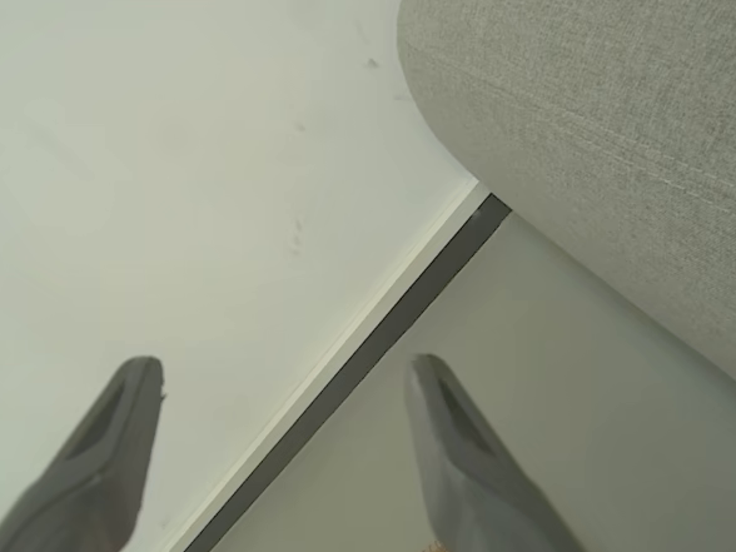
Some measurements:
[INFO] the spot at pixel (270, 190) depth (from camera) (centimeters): 66.5
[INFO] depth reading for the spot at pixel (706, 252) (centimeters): 22.9
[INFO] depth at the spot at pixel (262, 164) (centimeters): 65.0
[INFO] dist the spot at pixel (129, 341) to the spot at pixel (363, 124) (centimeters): 36.5
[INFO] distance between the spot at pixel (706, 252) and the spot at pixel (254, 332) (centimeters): 58.2
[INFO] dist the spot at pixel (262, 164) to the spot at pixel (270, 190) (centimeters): 3.0
